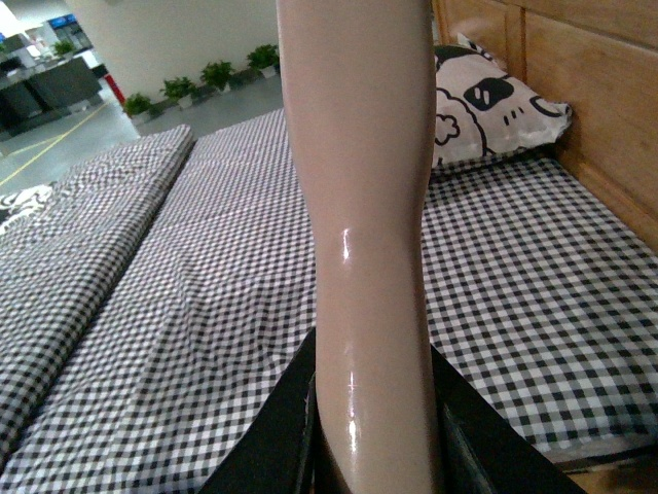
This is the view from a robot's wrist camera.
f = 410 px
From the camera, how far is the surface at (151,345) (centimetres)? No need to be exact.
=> approximately 75 centimetres
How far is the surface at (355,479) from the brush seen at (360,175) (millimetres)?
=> approximately 58 millimetres
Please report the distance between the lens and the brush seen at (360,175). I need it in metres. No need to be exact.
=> approximately 0.09 metres
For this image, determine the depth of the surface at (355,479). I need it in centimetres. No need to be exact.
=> approximately 7 centimetres
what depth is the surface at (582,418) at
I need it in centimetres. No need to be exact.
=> approximately 44 centimetres
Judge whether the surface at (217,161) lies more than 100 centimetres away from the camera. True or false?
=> true
